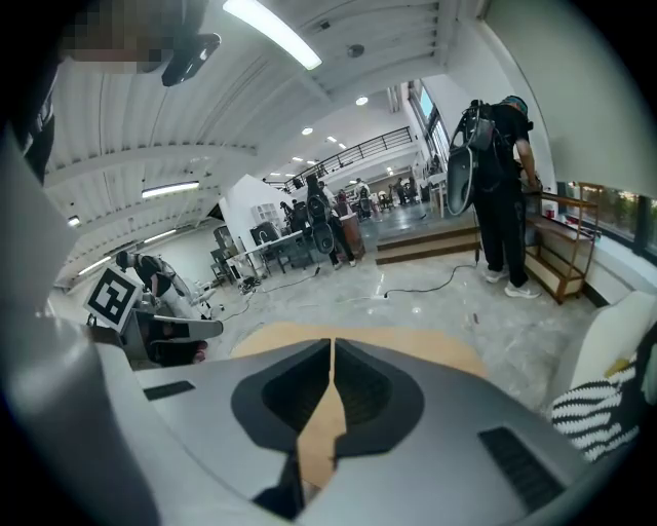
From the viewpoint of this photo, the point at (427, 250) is 181.8 centimetres away.
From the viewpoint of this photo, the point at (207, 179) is 278.9 centimetres away.
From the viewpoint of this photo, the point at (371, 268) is 210.9 centimetres away.
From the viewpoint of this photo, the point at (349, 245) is 257.9 centimetres away.
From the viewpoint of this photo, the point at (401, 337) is 45.9 centimetres away.
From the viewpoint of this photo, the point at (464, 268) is 130.2 centimetres away.
